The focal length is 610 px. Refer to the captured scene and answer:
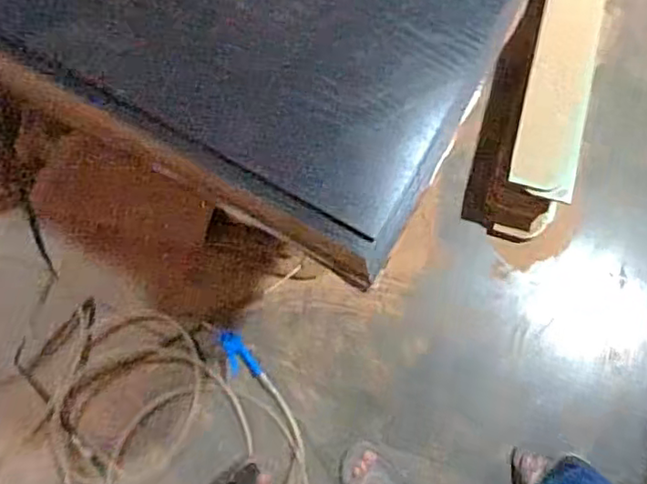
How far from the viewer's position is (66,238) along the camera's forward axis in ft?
5.484

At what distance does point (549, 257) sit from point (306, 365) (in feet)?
2.349

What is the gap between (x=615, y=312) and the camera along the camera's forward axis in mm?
1582

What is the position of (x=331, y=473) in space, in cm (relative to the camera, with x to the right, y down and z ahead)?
(2.6, 54.7, 151.4)

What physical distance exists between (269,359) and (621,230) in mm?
1004

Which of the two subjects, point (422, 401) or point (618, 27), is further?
point (618, 27)

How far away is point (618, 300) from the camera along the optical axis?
158.6 centimetres

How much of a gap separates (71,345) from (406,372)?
2.866ft

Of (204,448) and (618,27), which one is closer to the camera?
(204,448)

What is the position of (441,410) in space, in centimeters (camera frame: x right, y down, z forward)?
(29.9, 41.3, 153.3)

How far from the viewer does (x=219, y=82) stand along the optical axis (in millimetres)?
1037

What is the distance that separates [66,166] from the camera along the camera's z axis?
1.666m

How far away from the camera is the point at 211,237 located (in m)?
1.678

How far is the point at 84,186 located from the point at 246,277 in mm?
501

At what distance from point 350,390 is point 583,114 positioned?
3.010ft

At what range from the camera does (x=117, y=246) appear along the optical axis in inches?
66.37

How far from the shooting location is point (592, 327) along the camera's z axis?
1.587 metres

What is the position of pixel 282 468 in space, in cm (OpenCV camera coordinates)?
(-9.3, 54.0, 153.5)

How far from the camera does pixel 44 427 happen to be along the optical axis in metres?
1.624

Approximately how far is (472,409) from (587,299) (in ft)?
1.415
